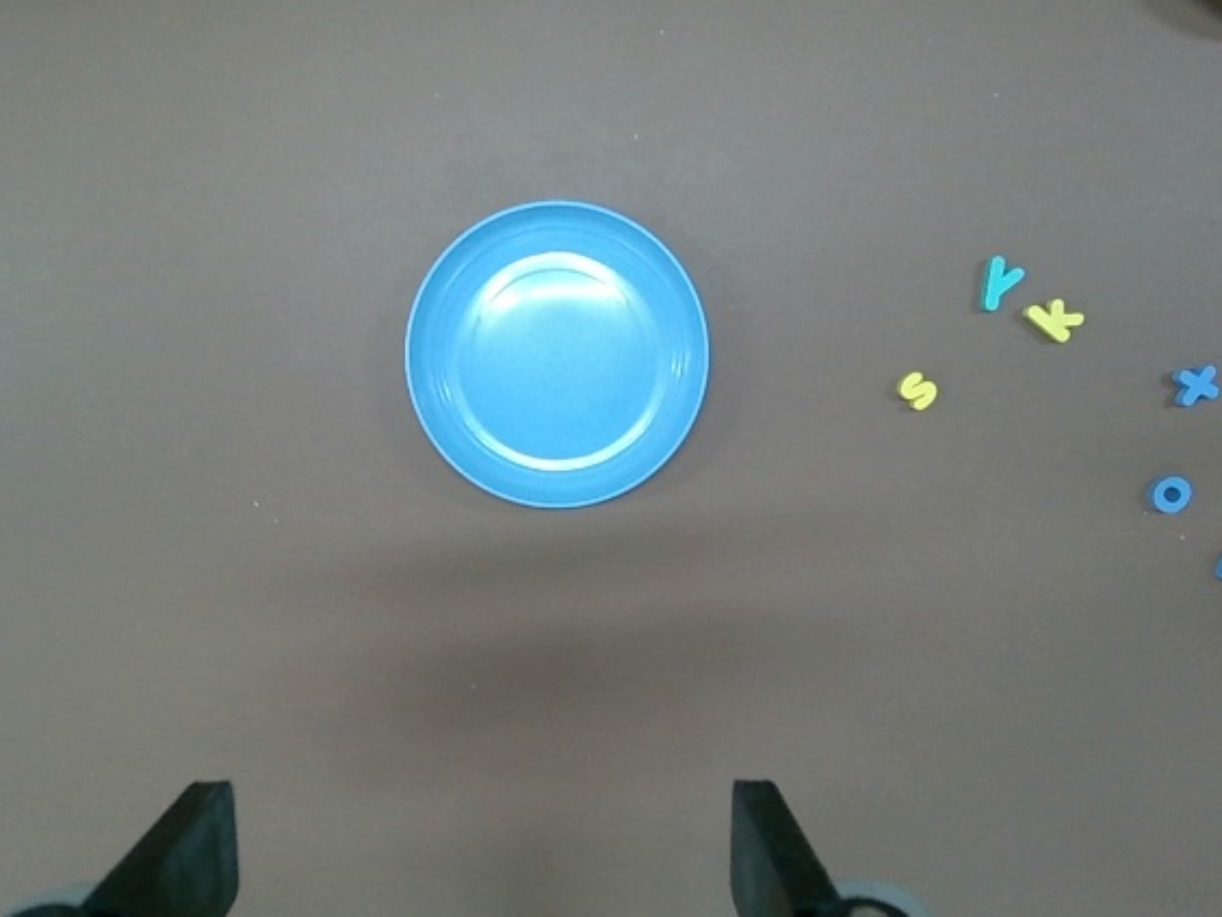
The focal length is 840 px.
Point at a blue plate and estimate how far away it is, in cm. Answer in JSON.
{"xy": [560, 321], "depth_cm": 55.9}
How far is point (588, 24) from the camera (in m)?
0.535
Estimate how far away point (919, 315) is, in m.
0.558
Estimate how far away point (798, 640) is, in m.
0.595
